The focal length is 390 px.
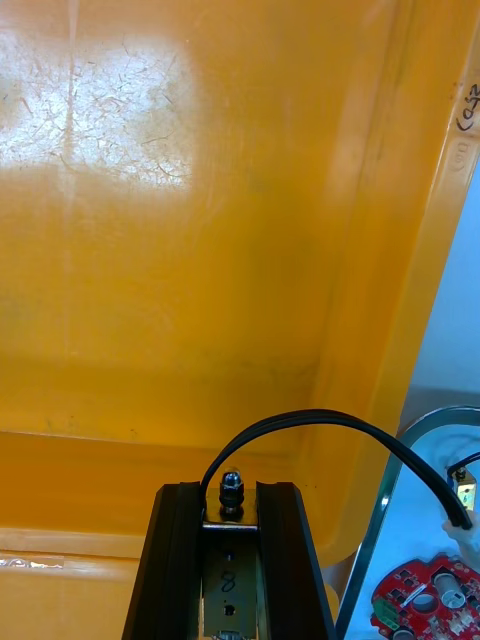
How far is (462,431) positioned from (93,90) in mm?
299

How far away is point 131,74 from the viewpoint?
18.8cm

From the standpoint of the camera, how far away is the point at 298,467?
9.92 inches

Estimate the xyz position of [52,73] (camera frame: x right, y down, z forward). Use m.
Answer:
(-0.085, -0.114, 0.186)

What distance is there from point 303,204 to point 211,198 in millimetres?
49

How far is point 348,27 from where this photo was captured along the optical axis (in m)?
0.187

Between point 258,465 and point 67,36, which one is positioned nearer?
point 67,36

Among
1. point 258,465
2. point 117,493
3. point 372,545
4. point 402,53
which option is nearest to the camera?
point 402,53

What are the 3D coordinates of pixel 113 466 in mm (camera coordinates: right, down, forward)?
(-70, 94, 235)

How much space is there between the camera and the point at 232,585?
9.1 centimetres

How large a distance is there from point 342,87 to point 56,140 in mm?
146

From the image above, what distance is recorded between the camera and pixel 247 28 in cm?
18.5

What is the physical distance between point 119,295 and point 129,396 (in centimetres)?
6.5

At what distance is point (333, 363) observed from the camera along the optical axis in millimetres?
226

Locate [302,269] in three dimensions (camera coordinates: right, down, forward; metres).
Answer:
(0.041, -0.023, 0.222)

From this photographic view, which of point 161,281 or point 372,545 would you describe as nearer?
point 161,281

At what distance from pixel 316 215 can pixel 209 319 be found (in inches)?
3.28

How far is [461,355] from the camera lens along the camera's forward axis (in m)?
0.247

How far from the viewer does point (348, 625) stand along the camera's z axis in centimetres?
31.1

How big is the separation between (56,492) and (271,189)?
0.200 metres

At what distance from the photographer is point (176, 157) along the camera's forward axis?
0.201 metres

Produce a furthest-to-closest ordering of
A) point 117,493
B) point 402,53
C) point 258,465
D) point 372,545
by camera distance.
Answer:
point 372,545 > point 258,465 > point 117,493 > point 402,53
